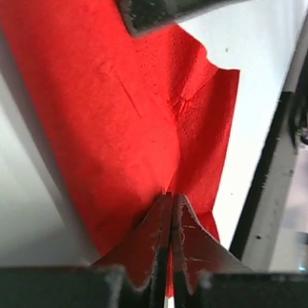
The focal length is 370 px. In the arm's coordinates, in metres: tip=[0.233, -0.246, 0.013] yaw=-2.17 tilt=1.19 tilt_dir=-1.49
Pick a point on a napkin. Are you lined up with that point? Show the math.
Napkin: pixel (103, 91)
Going straight down, the gripper lands at: (142, 199)
Gap right in the picture ≈ -0.043 m
Gap up in the picture ≈ 0.048 m
Picture right, in the arm's axes = (cos(yaw), sin(yaw)) = (cos(-2.17), sin(-2.17)) = (-0.564, -0.826)
Picture up, in the arm's axes = (-sin(yaw), cos(yaw)) = (0.826, -0.564)
Move = gap right * picture right + gap up * picture up = -0.043 * (-0.564, -0.826) + 0.048 * (0.826, -0.564) = (0.064, 0.008) m
Goal = tip + move = (0.233, -0.246) + (0.064, 0.008) = (0.297, -0.238) m
Distance to move = sqrt(0.064^2 + 0.008^2) = 0.064 m
Lined up (within 0.02 m)? 0.064 >= 0.02, so no
